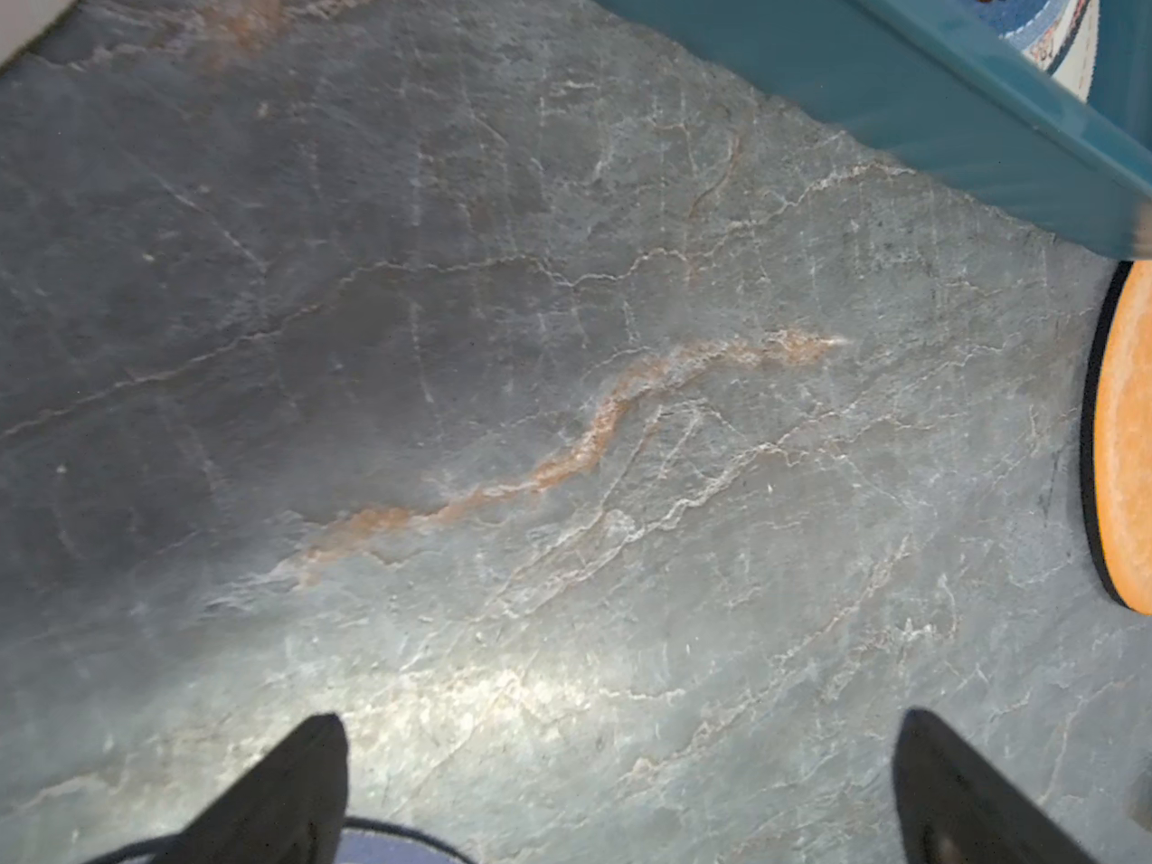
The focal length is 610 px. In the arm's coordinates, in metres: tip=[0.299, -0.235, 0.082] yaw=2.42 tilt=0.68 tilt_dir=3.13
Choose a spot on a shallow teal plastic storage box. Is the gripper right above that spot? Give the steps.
Shallow teal plastic storage box: pixel (903, 86)
Where the gripper would land: (464, 610)
Gap right in the picture ≈ 0.087 m
Gap up in the picture ≈ 0.118 m
Picture right, in the arm's axes = (cos(yaw), sin(yaw)) = (cos(2.42), sin(2.42)) = (-0.751, 0.661)
Picture up, in the arm's axes = (-sin(yaw), cos(yaw)) = (-0.661, -0.751)
Move = gap right × picture right + gap up × picture up = 0.087 × (-0.751, 0.661) + 0.118 × (-0.661, -0.751) = (-0.143, -0.031) m
Target = tip + move = (0.299, -0.235) + (-0.143, -0.031) = (0.156, -0.266) m
Distance to move = √((-0.143)² + (-0.031)²) = 0.146 m
Lined up (within 0.02 m)? 0.146 ≥ 0.02, so no
